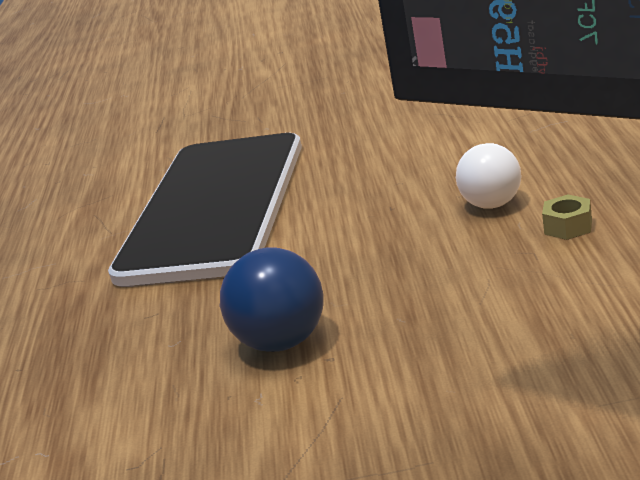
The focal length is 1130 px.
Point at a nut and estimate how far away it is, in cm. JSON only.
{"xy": [567, 217], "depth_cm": 46.5}
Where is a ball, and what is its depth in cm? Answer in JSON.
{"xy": [271, 299], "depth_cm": 41.1}
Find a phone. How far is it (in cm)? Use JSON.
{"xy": [208, 211], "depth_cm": 54.2}
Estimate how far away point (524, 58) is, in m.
0.30
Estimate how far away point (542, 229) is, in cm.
48.1
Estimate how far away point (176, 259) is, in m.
0.50
